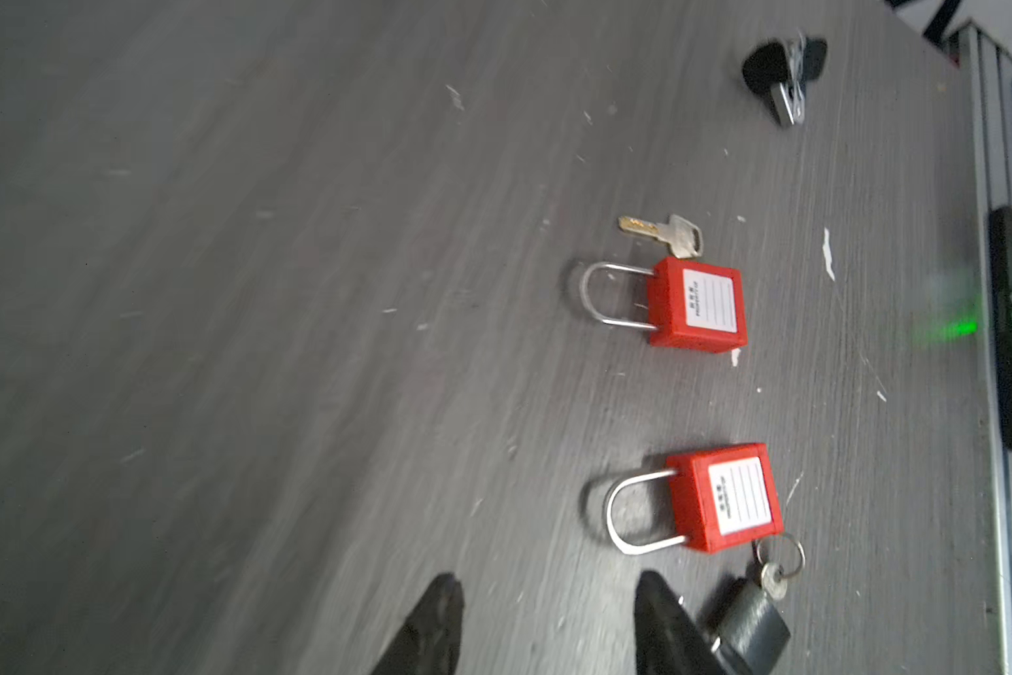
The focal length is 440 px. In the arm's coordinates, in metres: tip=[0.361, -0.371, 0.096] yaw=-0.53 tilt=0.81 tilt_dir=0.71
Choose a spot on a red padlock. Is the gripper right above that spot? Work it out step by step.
Red padlock: at (726, 507)
Where the gripper would land: (471, 552)
Offset right in the picture ≈ 0.109 m
Offset up in the picture ≈ 0.014 m
Picture right, in the arm's axes = (cos(yaw), sin(yaw)) = (cos(-0.53), sin(-0.53)) = (0.863, -0.506)
Picture up, in the arm's axes = (-sin(yaw), cos(yaw)) = (0.506, 0.863)
Move = offset right × picture right + offset up × picture up = 0.109 × (0.863, -0.506) + 0.014 × (0.506, 0.863) = (0.101, -0.043) m
New position = tip + move = (0.361, -0.371) + (0.101, -0.043) = (0.462, -0.414) m
Length of the move = √(0.101² + (-0.043)²) = 0.110 m
Lined up (within 0.02 m)? 0.110 ≥ 0.02, so no
